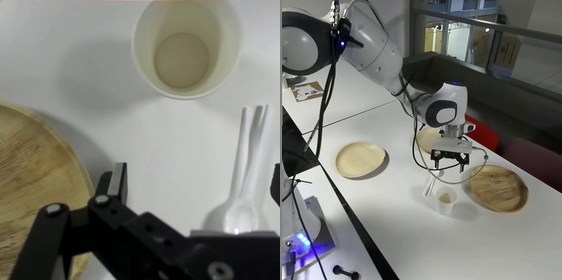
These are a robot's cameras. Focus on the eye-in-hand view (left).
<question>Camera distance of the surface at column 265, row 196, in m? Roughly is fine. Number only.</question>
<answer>0.30</answer>
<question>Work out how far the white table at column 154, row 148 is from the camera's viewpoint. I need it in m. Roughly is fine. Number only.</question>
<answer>0.30</answer>
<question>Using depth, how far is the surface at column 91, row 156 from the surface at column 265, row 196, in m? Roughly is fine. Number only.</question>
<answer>0.20</answer>
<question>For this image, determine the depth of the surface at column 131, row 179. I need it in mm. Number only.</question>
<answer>311</answer>
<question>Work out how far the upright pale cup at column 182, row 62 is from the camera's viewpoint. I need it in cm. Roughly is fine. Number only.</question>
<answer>27</answer>
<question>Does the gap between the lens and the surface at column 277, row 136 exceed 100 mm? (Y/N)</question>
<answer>Y</answer>
